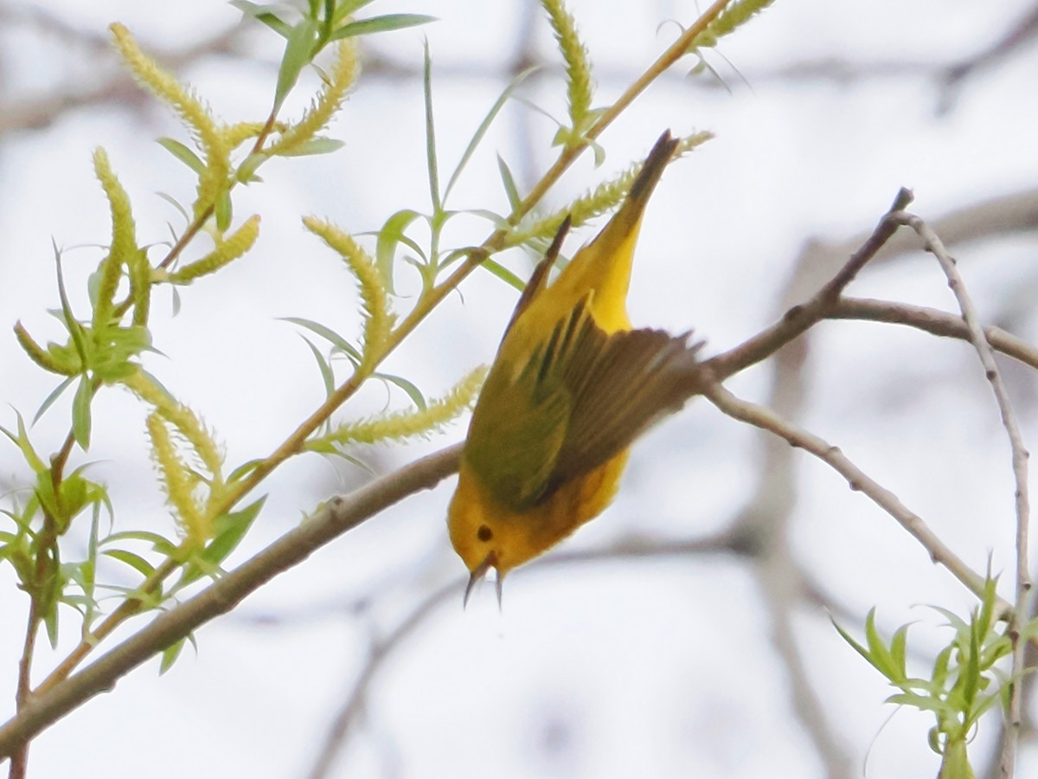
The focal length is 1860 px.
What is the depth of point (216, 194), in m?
0.426
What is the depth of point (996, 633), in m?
0.427
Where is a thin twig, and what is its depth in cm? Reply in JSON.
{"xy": [852, 481], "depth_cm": 44.9}
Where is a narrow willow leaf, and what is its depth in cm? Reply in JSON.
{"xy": [430, 131], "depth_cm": 44.1}
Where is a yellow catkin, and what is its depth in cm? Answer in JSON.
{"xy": [188, 115], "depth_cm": 42.5}
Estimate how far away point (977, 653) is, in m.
0.416
